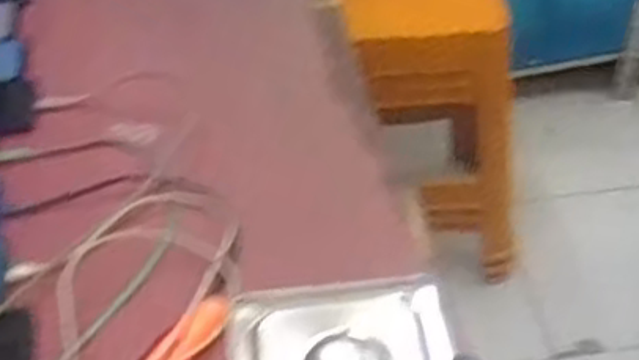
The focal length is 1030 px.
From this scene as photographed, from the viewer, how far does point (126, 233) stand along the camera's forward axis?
83.2 centimetres

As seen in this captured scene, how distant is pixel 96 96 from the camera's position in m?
1.052

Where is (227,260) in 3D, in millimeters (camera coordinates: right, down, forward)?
(-74, 65, 828)

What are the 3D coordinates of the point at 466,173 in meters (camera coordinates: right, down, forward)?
(0.300, -0.012, 2.087)

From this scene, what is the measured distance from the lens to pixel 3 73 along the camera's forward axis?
3.437 ft

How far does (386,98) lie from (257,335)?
3.194 ft

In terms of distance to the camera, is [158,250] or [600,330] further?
[600,330]

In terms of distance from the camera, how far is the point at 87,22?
112.2 cm

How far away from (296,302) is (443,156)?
4.224 ft

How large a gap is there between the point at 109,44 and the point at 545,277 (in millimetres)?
1058

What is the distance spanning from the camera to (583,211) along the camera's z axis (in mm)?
1915

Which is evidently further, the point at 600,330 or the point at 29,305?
the point at 600,330

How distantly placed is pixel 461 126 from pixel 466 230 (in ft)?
0.799

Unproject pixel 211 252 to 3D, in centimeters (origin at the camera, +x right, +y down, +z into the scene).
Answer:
(-8.9, 6.0, 84.6)

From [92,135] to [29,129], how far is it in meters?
0.069

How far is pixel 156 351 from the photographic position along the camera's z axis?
75.0 centimetres

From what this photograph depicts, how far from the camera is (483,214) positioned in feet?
5.886

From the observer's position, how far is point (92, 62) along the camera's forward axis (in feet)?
3.538

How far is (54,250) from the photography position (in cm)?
85.0

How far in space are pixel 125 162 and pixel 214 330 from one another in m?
0.245
